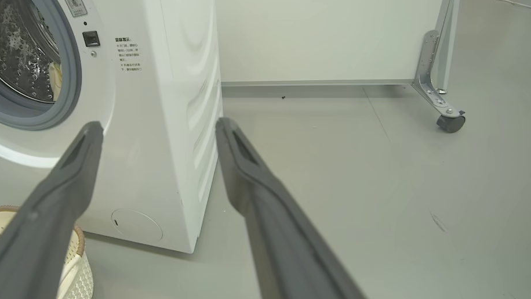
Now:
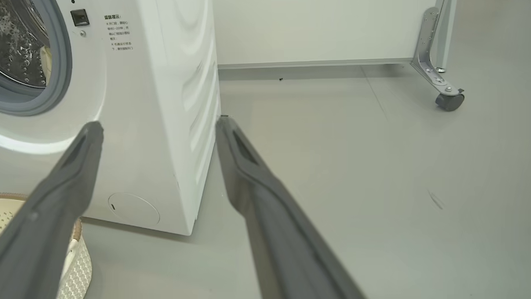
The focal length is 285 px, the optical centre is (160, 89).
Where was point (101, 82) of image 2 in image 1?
[109, 100]
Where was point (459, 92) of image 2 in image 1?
[460, 113]
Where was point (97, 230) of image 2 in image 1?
[100, 246]
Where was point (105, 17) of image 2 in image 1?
[116, 40]
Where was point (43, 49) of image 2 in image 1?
[51, 64]
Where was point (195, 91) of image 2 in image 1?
[199, 109]
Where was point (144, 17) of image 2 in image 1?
[153, 41]
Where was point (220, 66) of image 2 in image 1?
[223, 83]
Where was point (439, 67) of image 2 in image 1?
[440, 89]
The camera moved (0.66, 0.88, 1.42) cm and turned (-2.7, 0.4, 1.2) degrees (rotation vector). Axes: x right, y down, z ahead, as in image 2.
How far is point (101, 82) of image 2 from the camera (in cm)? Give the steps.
Same point in image 1: (109, 100)
Lens distortion: small
Corrected for the turn = (109, 100) rotated by (2.7, -0.4, -1.2) degrees = (107, 88)
Disparity in x = 107 − 101 = 6 px, too small to triangulate
Depth ≈ 42.9 cm
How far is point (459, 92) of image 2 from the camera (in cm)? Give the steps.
Same point in image 1: (460, 113)
Lens distortion: too large to triangulate
Depth ≈ 74.2 cm
